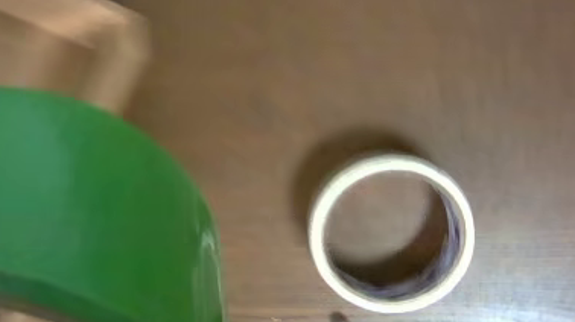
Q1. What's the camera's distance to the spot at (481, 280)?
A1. The camera is 32.2 centimeters from the spot at (481, 280).

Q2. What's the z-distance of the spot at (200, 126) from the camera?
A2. Roughly 30.7 centimeters.

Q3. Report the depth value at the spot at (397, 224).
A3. That's 31.6 centimeters.

